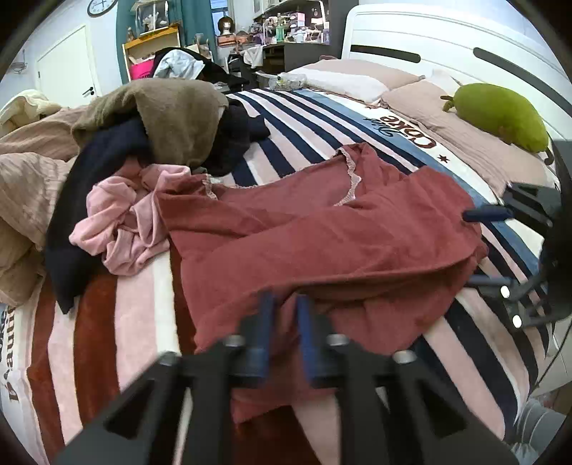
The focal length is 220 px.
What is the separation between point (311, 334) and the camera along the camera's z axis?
0.09 m

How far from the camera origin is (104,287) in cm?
19.6

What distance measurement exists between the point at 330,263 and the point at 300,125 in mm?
493

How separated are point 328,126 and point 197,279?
0.51 meters

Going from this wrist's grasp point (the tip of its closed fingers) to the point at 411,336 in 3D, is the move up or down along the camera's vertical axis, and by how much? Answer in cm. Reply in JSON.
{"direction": "down", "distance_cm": 3.6}

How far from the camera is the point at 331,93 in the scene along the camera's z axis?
2.599 ft

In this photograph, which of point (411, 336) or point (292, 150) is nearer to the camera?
point (411, 336)

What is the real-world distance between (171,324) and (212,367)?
139 millimetres

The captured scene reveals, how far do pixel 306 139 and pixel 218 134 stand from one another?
0.668ft

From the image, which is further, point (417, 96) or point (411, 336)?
point (417, 96)

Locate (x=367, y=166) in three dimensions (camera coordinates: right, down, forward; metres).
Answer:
(0.133, -0.122, 0.322)

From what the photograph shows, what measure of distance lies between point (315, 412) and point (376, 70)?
3.857 ft

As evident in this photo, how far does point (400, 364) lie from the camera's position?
2.47 inches

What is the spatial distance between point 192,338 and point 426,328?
200 millimetres

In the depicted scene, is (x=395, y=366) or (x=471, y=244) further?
(x=471, y=244)

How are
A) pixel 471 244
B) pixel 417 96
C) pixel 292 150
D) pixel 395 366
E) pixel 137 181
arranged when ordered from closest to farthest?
pixel 395 366 < pixel 471 244 < pixel 137 181 < pixel 292 150 < pixel 417 96

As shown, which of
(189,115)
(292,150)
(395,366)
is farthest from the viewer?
(292,150)

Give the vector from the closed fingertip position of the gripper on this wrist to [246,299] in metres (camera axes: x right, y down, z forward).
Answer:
(-0.027, 0.005, 0.016)

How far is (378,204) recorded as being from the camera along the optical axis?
194mm

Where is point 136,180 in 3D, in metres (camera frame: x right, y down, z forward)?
(-0.195, -0.080, 0.231)

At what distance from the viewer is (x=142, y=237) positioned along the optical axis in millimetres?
213

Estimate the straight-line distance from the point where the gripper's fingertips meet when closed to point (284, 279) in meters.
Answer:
0.02

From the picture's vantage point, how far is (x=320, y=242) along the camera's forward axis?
16.1 cm

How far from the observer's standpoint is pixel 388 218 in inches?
7.00

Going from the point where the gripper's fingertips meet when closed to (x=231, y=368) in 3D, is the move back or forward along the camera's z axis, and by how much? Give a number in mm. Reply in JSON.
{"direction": "back", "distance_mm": 59}

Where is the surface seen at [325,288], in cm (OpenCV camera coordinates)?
(2.5, 2.8, 13.0)

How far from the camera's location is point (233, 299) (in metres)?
0.15
